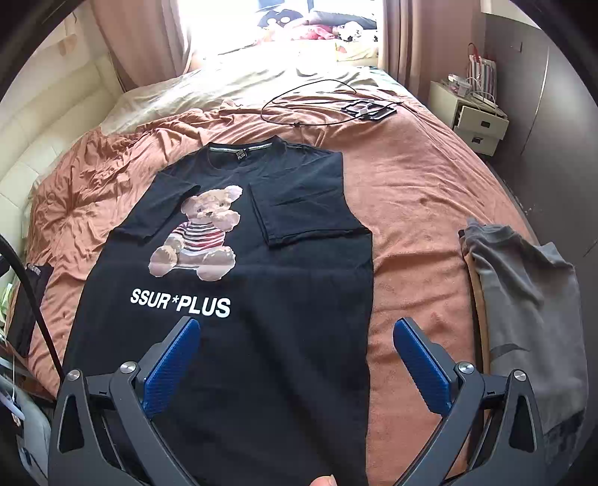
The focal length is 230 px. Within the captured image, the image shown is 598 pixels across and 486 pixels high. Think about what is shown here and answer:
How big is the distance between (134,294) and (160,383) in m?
0.399

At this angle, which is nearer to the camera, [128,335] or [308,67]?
[128,335]

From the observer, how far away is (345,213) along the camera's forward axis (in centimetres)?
42.6

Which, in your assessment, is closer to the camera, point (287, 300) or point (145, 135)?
point (287, 300)

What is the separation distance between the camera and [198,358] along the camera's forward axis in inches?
11.71

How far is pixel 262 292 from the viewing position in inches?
13.73

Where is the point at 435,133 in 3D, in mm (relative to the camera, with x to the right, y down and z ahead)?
(421, -372, 553)

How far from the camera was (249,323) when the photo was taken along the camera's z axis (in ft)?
1.057

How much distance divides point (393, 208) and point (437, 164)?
0.221 m

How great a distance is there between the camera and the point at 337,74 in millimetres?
931

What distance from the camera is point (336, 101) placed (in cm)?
69.3

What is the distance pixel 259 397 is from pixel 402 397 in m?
0.184

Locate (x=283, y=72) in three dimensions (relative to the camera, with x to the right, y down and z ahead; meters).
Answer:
(-0.067, -0.972, 0.973)

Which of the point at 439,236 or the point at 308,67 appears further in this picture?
the point at 308,67

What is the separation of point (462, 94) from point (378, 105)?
0.909 metres

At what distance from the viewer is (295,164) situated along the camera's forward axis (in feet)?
1.789

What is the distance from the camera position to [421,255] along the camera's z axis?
1.167ft

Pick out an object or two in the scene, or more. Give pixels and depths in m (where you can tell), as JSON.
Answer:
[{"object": "orange bedspread", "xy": [411, 209], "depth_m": 0.414}, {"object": "black T-shirt", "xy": [299, 299], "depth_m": 0.335}, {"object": "bedside cabinet", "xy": [478, 123], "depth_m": 0.917}, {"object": "dark folded garment", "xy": [25, 306]}, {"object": "black cable", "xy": [310, 101]}]
